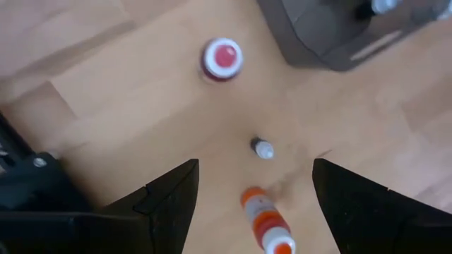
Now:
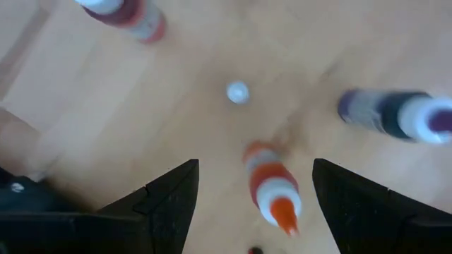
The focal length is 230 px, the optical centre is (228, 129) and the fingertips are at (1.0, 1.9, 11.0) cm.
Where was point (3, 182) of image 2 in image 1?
[24, 153]
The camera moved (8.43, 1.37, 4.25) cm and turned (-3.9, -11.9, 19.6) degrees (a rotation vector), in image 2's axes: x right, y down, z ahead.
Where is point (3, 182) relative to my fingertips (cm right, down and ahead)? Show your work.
Same point in image 1: (24, 153)
Lens distortion: small
Corrected for the turn = (24, 153) rotated by (3.9, 11.9, -19.6) degrees = (112, 185)
Shift in x = 112 - 3 = 109 px
Pixels from centre = 112 - 228 = -116 px
Depth = (focal length * move right - pixels from centre * move ahead) / shift = (230 * 8.43 - (-116) * 4.25) / 109 = (1938.9 - (-493)) / 109 = 2431.9 / 109 = 22.3 cm
Right of the camera ~ -22.1 cm
Down from the camera ~ 5.2 cm
From the fingertips = (right, down, depth) - fingertips = (-22.1, 5.2, 22.3) - (1.0, 1.9, 11.0) = (-23.1, 3.3, 11.3) cm
Between the fingers? no
